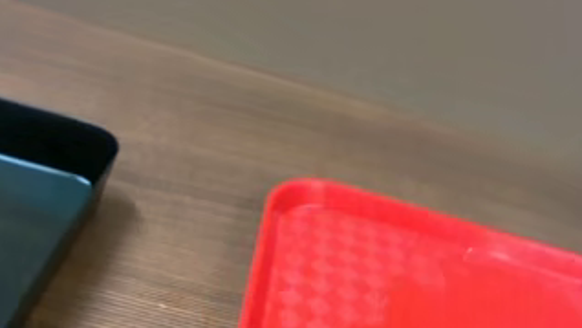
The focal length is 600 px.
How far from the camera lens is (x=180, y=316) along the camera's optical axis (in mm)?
317

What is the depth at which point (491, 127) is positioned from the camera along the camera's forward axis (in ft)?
2.087

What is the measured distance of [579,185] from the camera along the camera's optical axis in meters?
0.598

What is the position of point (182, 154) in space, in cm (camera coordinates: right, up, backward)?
(-8.0, 0.7, -44.5)

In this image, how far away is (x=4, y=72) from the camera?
471mm

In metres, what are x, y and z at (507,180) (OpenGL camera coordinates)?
(0.208, -0.016, -0.563)

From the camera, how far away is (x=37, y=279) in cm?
26.6

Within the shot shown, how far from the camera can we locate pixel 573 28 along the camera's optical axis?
57.5 cm

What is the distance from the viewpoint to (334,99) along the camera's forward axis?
60.4cm

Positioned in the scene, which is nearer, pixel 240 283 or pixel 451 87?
pixel 240 283

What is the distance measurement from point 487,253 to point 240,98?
10.08 inches

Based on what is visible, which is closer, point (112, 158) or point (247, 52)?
point (112, 158)

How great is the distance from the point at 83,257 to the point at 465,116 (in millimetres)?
436

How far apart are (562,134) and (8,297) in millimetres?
565

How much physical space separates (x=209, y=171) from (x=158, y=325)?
150 mm

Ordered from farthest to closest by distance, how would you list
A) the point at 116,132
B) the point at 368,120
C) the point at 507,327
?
the point at 368,120 → the point at 116,132 → the point at 507,327

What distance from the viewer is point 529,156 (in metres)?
0.624

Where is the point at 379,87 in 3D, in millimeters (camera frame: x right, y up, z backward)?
(93, 80, -616)

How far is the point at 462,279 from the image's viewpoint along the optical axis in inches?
16.05

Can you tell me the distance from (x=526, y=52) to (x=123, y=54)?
1.295 ft

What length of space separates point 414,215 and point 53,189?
24.8 cm

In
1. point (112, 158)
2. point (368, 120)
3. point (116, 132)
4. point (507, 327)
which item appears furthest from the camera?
point (368, 120)
